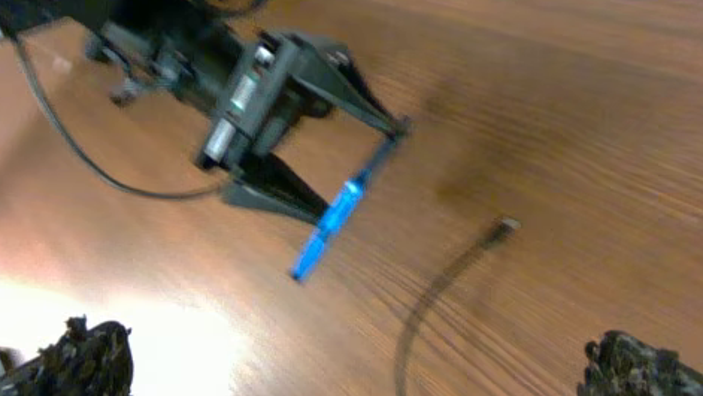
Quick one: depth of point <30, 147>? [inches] Maybe 32.6in.
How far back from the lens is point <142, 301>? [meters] The depth is 0.540m.
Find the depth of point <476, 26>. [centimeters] About 46.0cm.
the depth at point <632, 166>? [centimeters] I'd say 34.2cm.
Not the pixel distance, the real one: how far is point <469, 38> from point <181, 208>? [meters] My estimate is 0.370m.
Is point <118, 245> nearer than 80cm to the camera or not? yep
